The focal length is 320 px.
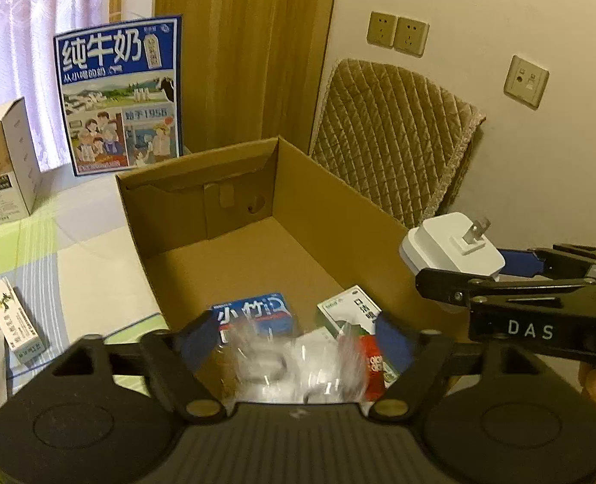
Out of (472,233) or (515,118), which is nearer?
(472,233)

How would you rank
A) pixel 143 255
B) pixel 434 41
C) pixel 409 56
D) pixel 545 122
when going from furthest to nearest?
pixel 409 56, pixel 434 41, pixel 545 122, pixel 143 255

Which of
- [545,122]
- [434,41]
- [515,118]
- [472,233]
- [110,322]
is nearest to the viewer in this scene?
[472,233]

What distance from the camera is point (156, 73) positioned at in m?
0.435

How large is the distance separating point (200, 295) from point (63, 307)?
17.8 cm

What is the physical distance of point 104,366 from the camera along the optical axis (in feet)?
0.228

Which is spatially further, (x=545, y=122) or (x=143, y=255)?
(x=545, y=122)

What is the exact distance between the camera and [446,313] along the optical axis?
10.42 inches

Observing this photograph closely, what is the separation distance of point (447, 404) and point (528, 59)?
2.273 feet

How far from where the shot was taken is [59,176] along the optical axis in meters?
0.494

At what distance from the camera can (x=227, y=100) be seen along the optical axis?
719mm

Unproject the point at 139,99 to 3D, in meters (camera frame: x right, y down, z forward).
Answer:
(-0.266, -0.239, 0.454)

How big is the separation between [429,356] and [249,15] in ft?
2.552

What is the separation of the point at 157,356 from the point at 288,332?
0.747ft

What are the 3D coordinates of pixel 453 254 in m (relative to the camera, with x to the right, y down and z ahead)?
(0.093, 0.008, 0.178)

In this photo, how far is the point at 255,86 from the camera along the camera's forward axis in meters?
0.749

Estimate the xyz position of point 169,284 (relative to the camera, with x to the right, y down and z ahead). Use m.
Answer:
(-0.152, 0.051, 0.356)

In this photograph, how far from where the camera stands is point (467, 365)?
0.266ft

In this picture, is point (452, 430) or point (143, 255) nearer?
point (452, 430)

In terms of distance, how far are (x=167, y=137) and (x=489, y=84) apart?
650mm

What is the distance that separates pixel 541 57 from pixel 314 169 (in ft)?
1.764

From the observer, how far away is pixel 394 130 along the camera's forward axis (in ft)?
2.261

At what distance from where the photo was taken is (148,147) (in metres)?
0.517
